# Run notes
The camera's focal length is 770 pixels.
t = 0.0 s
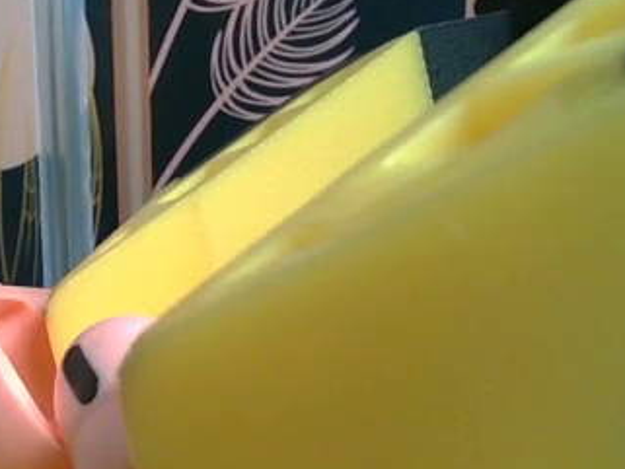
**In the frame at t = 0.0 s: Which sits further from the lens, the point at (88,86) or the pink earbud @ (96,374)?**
The point at (88,86) is deeper.

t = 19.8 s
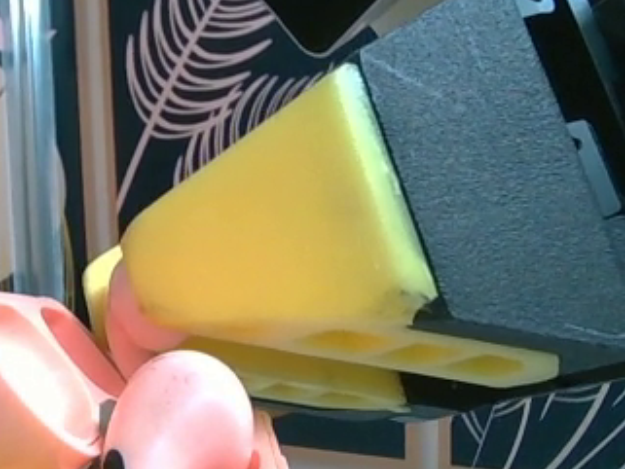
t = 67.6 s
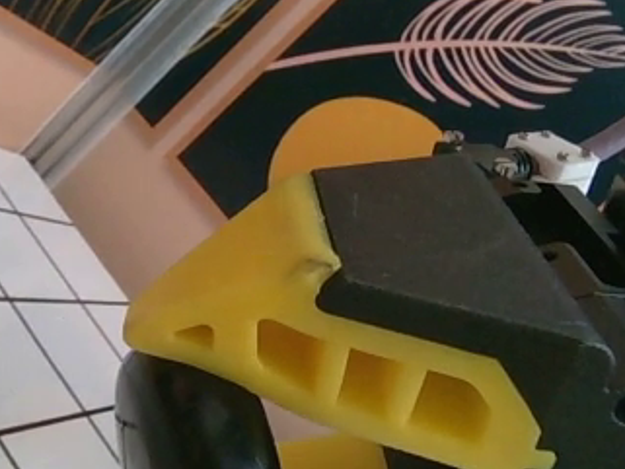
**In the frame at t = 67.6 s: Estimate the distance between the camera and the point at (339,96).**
76.5 centimetres.

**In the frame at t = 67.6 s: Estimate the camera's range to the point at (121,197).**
Estimated at 80.6 centimetres.

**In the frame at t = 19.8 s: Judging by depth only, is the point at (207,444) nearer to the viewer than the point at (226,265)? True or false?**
true

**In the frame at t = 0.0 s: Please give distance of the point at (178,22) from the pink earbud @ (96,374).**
Around 74.2 centimetres.

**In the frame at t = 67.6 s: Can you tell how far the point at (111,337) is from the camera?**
61.6 centimetres.

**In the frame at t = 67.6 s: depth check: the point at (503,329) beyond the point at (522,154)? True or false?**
false

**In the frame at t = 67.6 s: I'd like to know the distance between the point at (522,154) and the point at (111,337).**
~47.0 centimetres

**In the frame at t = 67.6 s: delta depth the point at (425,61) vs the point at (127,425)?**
Roughly 62.4 centimetres.

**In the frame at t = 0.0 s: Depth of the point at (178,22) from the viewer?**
I'd say 76.2 centimetres.

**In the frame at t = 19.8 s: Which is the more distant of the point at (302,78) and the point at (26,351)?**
The more distant is the point at (302,78).

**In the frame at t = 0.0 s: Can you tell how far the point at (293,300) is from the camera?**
The point at (293,300) sits about 4.5 centimetres away.

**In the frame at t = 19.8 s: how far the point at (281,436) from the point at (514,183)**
Just about 71.9 centimetres.

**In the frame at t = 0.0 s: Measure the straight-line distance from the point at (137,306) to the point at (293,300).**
Around 4.5 centimetres.

